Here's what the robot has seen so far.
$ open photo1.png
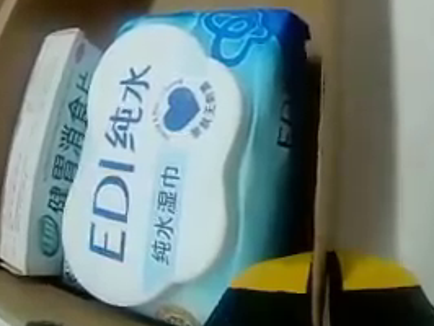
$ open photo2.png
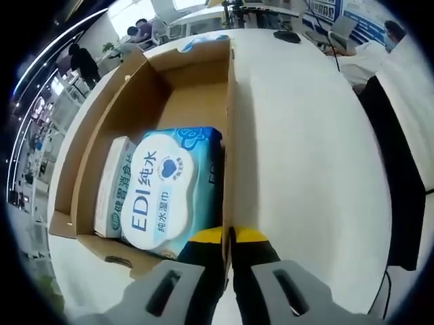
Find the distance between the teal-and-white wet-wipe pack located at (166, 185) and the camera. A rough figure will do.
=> The camera is 110 millimetres from the teal-and-white wet-wipe pack located at (166, 185).
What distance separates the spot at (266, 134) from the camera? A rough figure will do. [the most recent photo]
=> Roughly 184 millimetres from the viewpoint.
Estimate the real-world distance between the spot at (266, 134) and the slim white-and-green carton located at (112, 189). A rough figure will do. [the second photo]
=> Roughly 198 millimetres in a straight line.
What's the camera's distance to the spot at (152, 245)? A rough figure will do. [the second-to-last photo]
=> The depth is 116 millimetres.
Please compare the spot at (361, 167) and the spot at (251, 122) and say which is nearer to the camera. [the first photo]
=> That's the spot at (251, 122).
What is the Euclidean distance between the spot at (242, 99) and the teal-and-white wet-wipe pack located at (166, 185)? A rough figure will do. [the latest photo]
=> approx 179 millimetres
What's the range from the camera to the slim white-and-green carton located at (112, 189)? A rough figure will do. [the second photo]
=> I'd estimate 114 millimetres.
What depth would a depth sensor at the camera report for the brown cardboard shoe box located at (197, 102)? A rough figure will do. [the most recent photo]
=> About 225 millimetres from the camera.
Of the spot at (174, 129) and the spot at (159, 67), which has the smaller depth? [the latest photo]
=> The spot at (174, 129).
